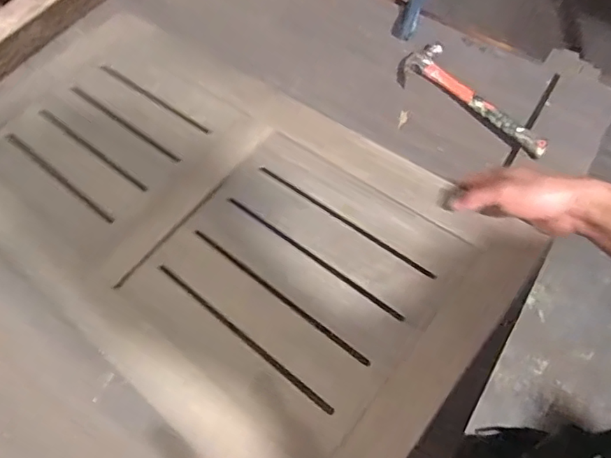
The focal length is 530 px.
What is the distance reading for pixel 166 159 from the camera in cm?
69.8

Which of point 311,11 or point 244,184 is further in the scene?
point 311,11

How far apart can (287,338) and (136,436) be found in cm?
21.6

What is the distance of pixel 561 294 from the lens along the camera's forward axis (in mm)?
1578

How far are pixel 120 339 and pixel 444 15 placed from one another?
7.099 ft

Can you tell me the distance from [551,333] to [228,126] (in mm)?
1141

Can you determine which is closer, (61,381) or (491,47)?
(61,381)

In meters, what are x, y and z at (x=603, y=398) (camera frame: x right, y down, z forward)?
(0.770, 0.436, 1.417)

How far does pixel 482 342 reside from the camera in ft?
1.776

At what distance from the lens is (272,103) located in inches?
28.49

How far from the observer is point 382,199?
62.2 centimetres

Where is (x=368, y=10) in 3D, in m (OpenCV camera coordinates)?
(0.111, -0.397, 0.932)

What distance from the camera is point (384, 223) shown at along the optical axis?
607mm

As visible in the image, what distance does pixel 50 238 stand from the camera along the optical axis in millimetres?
662

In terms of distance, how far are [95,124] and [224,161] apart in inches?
8.49

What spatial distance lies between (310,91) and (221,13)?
0.856 feet

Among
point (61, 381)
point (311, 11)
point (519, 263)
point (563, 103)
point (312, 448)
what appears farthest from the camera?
point (311, 11)

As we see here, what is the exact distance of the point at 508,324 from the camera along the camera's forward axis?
21.68 inches

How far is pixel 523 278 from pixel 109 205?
0.500 metres

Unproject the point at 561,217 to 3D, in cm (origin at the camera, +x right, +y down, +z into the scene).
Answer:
(25.0, -1.3, 52.4)

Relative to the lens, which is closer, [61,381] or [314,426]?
[314,426]

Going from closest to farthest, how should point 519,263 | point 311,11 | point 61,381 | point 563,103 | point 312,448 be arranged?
1. point 312,448
2. point 519,263
3. point 61,381
4. point 563,103
5. point 311,11

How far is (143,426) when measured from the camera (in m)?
0.612
